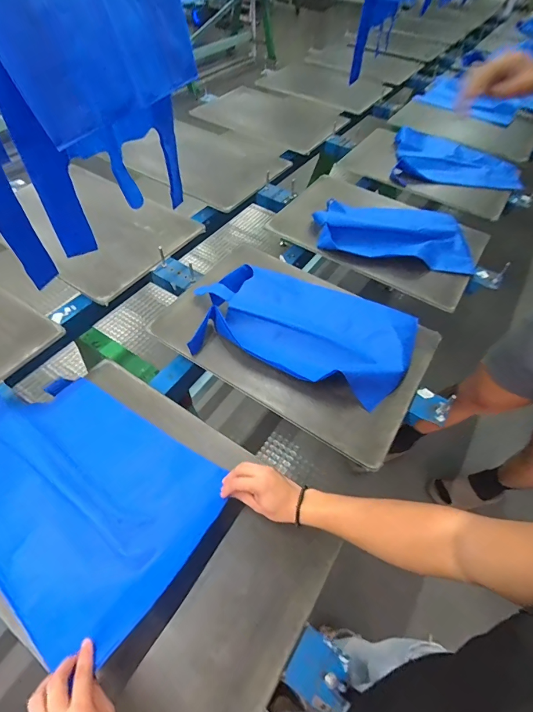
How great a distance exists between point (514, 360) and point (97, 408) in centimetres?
101.6

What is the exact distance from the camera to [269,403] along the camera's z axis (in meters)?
0.75

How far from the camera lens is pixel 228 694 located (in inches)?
19.39

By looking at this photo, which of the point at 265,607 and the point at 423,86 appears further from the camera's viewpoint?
the point at 423,86

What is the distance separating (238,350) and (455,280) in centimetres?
66.2

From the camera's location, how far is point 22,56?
458mm

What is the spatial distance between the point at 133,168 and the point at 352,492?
1519 mm

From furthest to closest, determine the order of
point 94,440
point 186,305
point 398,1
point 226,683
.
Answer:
1. point 398,1
2. point 186,305
3. point 94,440
4. point 226,683

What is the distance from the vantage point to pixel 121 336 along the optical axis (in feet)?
6.61

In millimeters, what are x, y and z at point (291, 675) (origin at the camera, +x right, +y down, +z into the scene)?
(34, 447, 508)

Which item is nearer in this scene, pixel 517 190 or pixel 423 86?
pixel 517 190

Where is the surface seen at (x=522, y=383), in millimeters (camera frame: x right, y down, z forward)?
(684, 74, 955)

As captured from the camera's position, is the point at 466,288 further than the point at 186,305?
Yes

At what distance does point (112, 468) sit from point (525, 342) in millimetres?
977

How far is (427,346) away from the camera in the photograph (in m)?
0.85

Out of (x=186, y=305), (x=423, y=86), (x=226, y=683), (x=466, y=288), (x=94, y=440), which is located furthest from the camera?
(x=423, y=86)

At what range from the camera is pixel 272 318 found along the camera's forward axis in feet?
2.83

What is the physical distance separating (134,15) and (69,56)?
0.12 meters

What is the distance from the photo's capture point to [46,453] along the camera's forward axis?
24.98 inches

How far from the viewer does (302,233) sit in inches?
45.56

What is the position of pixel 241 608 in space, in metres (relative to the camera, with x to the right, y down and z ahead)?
(-0.038, 0.381, 0.549)

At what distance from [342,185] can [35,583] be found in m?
1.35

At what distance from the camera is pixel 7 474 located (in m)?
0.61
